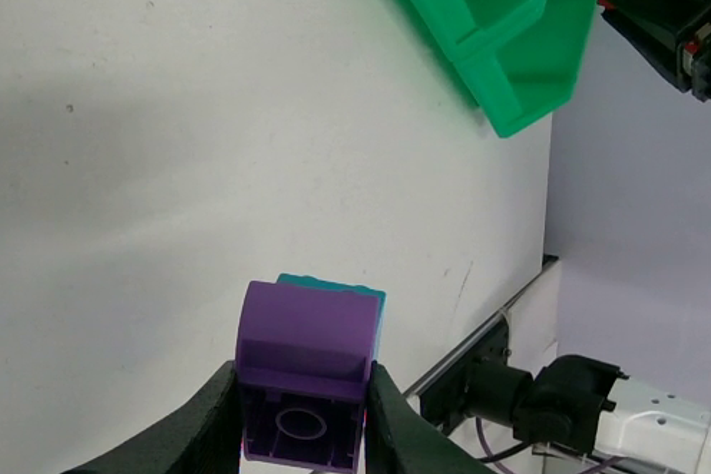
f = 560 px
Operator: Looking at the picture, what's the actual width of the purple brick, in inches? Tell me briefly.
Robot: Best guess: 1.2 inches.
